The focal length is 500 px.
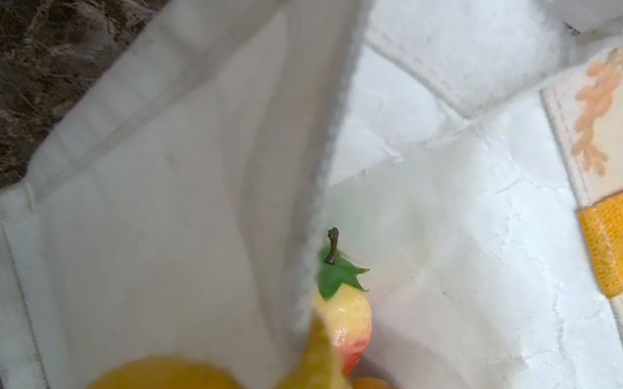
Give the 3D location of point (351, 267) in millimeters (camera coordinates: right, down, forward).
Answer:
(21, 34, 244)

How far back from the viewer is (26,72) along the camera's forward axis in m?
0.305

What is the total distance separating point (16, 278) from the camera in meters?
0.251

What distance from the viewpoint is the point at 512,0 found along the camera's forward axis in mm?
128

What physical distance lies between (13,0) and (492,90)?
0.924ft

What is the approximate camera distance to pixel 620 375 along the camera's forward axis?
0.202m

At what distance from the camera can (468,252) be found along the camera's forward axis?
0.702 ft

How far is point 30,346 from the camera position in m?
0.246

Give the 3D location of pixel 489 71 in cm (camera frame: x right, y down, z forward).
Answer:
(5.9, -3.7, 15.8)

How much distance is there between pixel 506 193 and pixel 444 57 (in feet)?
0.225

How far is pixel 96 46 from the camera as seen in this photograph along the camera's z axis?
12.80 inches

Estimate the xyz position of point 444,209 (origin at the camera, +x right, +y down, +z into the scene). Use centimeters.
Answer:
(5.9, 0.6, 21.2)

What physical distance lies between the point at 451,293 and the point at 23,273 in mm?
200

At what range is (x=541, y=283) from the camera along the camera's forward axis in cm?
20.3

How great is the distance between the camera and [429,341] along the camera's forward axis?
0.245 metres
